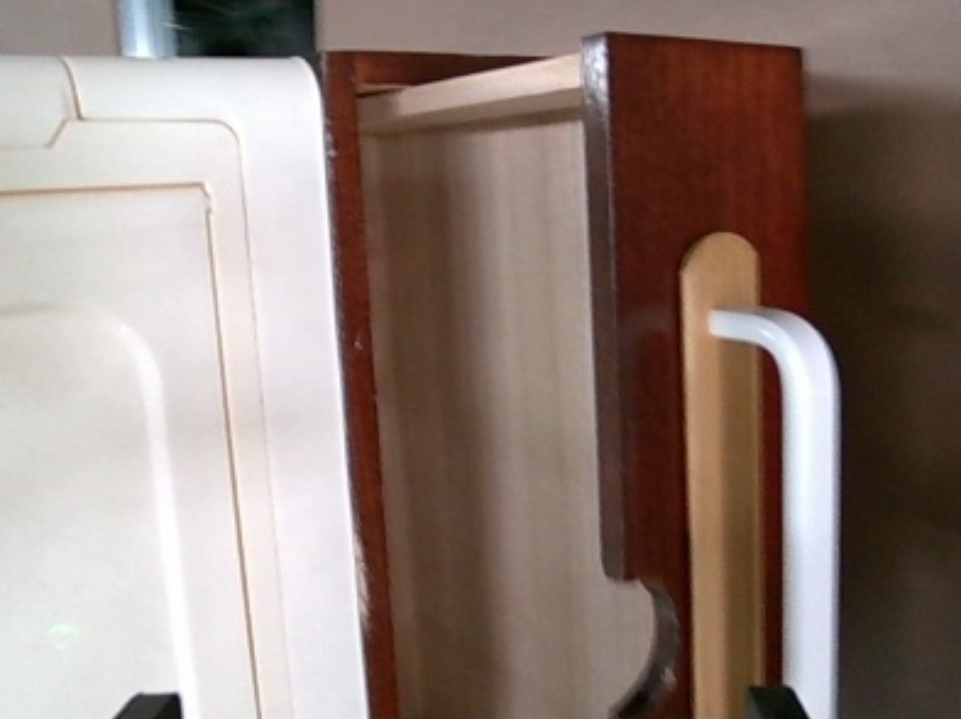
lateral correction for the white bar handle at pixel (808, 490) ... right
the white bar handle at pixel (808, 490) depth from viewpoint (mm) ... 243
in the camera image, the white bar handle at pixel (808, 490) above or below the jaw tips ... above
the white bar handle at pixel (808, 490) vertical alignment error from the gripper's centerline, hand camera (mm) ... 4 up
